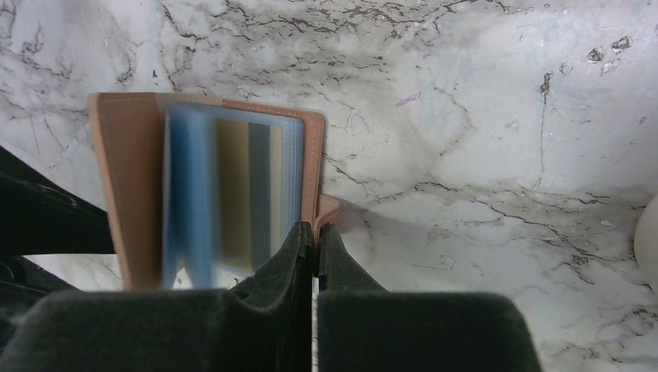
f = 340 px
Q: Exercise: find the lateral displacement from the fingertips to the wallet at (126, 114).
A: Around 3.0 in left.
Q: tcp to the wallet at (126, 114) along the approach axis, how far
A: Close to 1.1 in.
